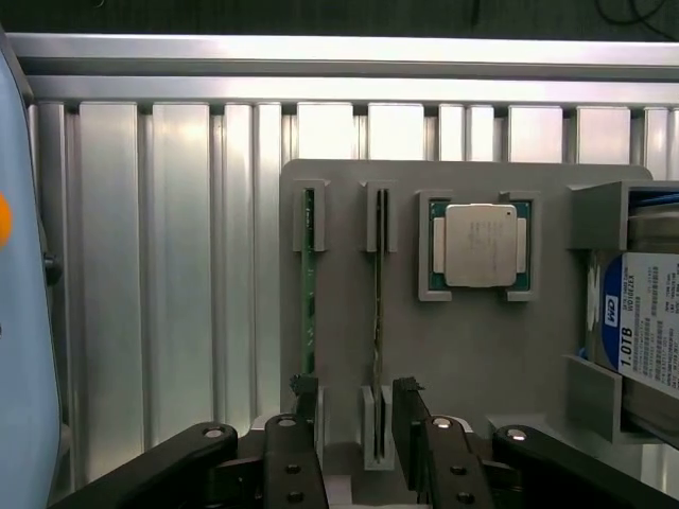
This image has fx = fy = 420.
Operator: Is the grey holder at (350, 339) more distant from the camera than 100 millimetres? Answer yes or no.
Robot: Yes.
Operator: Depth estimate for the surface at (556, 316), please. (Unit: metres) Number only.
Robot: 0.233
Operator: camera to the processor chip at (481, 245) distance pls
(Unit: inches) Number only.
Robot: 8.5
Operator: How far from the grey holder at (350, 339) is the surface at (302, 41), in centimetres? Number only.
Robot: 16.6
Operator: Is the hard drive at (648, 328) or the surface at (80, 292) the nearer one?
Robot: hard drive at (648, 328)
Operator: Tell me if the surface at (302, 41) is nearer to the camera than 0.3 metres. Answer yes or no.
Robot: Yes.
